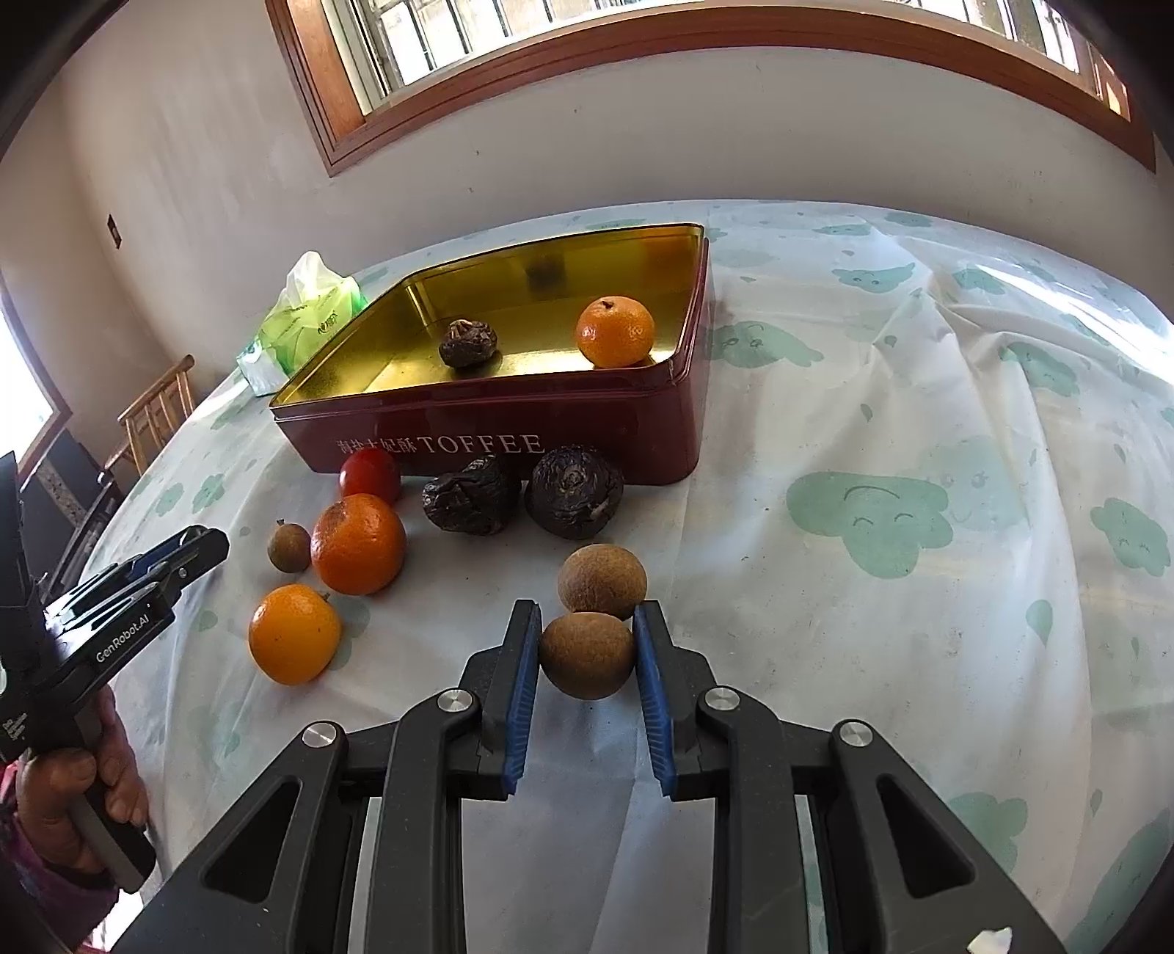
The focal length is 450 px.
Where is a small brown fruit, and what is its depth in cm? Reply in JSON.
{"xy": [585, 650], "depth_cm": 10.5}
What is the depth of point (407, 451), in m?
0.20
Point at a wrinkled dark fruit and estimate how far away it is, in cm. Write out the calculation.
Position in the image: (577, 488)
Edge pixels: (547, 531), (598, 454)
Span in pixels = √((598 - 547)² + (531 - 454)²) = 92 px
True span ≈ 3.2 cm
Distance from the camera = focal length · true span / span in pixels = 450 · 3.2 / 92 = 15.7 cm
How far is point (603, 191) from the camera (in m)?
0.58
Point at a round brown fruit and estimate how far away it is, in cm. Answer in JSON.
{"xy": [291, 541], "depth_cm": 17.8}
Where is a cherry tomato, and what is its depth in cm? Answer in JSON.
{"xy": [368, 472], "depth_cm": 18.6}
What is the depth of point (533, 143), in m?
0.54
